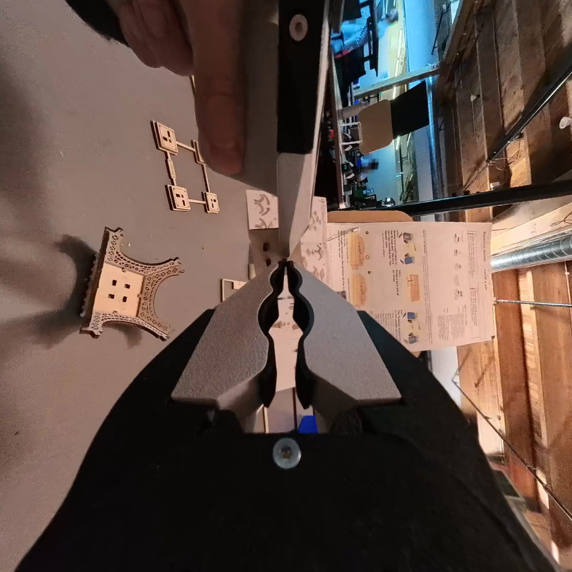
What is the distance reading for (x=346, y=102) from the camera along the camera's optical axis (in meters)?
3.772

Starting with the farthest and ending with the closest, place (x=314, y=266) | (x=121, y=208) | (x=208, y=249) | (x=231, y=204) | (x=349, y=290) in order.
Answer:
(x=349, y=290) → (x=314, y=266) → (x=231, y=204) → (x=208, y=249) → (x=121, y=208)

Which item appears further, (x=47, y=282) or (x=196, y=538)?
(x=47, y=282)

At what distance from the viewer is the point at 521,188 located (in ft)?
2.471

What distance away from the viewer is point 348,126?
193.9cm

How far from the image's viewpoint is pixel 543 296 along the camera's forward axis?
346.5 cm

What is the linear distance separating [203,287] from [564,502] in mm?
5759

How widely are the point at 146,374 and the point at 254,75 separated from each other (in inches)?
4.65

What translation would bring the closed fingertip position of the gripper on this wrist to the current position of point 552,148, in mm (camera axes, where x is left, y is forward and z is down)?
(-3828, 3291, -1959)

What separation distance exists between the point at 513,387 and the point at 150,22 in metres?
6.541

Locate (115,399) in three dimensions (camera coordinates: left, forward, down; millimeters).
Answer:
(132, 186, 88)

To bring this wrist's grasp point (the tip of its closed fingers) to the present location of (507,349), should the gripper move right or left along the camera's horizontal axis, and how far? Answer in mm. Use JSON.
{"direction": "right", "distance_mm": 4245}

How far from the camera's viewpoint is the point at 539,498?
4139 millimetres

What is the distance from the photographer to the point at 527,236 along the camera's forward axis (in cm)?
326.6

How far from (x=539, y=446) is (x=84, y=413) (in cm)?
637.6

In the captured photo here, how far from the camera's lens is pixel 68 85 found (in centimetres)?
16.9

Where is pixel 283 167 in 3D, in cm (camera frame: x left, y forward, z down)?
(0.1, 10.7, -5.3)

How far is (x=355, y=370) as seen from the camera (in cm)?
7.1

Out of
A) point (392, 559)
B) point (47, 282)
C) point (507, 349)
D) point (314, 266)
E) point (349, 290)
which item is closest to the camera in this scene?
point (392, 559)

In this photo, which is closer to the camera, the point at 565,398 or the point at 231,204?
the point at 231,204

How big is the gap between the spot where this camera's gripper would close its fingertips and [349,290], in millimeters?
385

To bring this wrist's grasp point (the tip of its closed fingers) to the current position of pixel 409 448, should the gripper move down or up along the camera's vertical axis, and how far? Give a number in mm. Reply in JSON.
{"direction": "down", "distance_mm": 51}

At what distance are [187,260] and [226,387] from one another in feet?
0.759

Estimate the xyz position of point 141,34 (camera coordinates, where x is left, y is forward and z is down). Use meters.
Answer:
(0.062, 0.103, -0.108)

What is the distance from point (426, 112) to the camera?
1586 millimetres

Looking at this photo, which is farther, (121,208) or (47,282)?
(121,208)

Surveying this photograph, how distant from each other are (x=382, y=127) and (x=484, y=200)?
1.324 meters
